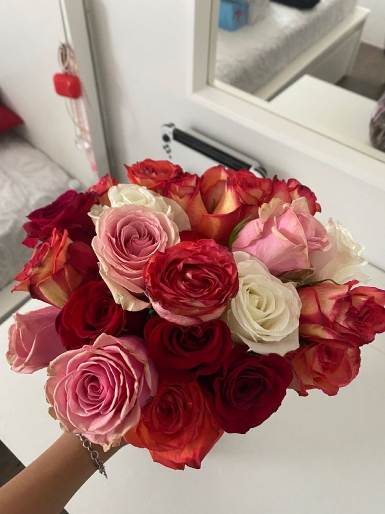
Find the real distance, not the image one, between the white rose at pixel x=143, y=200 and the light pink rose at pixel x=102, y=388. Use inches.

5.3 in

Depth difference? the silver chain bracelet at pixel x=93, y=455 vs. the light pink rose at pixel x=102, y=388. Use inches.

3.6 in

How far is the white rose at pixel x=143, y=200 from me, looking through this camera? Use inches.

17.1 in

